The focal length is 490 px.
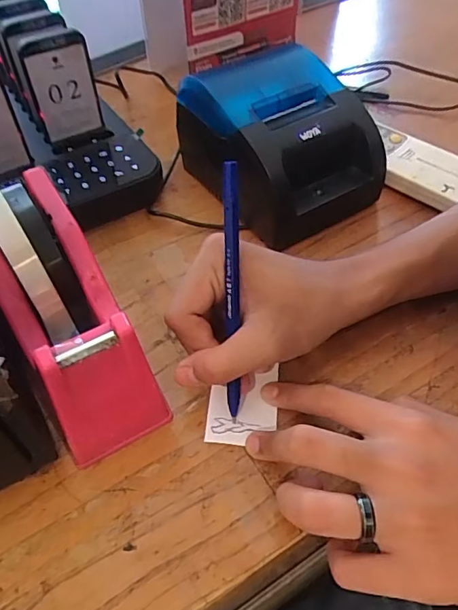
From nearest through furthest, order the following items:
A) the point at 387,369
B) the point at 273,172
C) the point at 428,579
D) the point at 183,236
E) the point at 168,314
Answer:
the point at 428,579 < the point at 168,314 < the point at 387,369 < the point at 273,172 < the point at 183,236

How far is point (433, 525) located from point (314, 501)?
50mm

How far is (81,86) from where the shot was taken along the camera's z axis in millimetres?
394

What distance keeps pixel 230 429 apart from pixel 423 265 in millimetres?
150

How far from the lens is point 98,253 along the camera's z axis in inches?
14.57

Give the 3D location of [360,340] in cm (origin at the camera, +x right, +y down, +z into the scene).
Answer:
(8.4, 2.3, 31.2)

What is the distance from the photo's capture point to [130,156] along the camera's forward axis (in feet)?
1.29

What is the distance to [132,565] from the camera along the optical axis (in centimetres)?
23.2

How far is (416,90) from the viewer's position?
50.5cm

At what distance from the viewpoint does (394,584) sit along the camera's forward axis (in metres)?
0.21

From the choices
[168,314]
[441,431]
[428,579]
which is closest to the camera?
[428,579]

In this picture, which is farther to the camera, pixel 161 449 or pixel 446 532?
pixel 161 449

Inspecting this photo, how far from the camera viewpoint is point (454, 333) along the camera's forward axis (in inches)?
12.42

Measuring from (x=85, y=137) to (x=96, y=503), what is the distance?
0.980 ft

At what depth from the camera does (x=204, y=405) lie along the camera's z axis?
0.29 m

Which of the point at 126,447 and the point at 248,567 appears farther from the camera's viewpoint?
the point at 126,447

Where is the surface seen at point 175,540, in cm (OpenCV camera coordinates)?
(-2.6, 11.5, 23.9)

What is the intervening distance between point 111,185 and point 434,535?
308 mm

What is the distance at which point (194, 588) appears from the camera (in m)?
0.23

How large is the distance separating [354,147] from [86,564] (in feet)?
1.05

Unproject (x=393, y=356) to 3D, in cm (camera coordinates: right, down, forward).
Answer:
(10.3, 3.2, 30.6)

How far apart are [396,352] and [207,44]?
15.83 inches
